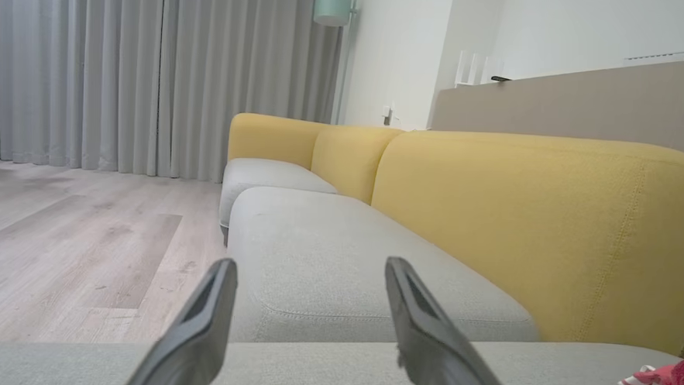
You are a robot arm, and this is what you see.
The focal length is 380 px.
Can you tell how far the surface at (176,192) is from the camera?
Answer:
Looks like 282.4 centimeters.
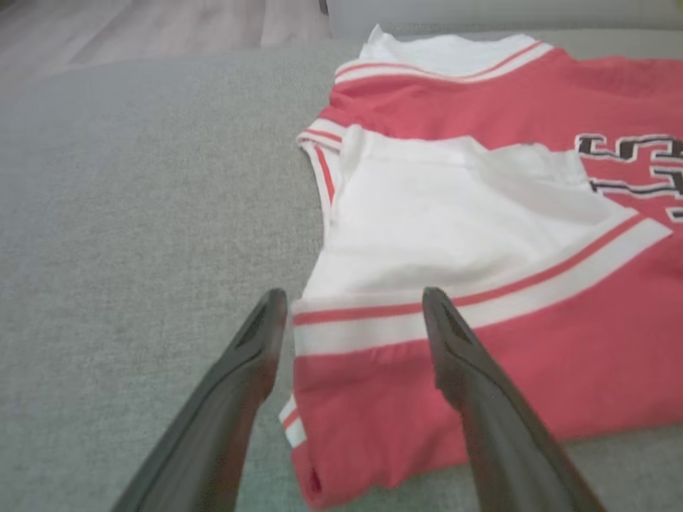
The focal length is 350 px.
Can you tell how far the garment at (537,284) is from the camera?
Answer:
Looks like 13.1 centimeters.
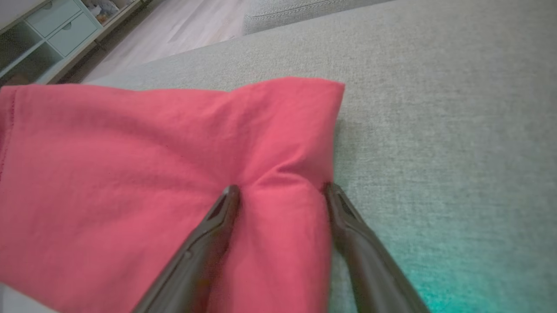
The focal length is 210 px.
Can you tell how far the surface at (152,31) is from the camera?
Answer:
Looks like 171.6 centimeters.
